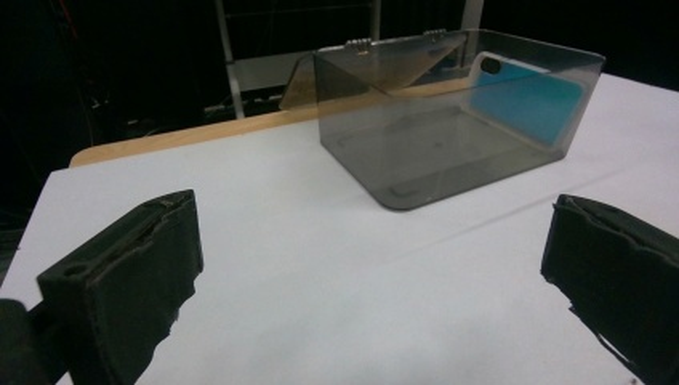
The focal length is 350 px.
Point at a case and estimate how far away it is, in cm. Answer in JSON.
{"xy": [450, 108], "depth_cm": 25.4}
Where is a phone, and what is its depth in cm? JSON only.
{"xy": [527, 100], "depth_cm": 28.6}
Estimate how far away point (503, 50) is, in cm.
40.0
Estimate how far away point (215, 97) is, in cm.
174.7
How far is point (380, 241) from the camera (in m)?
0.266
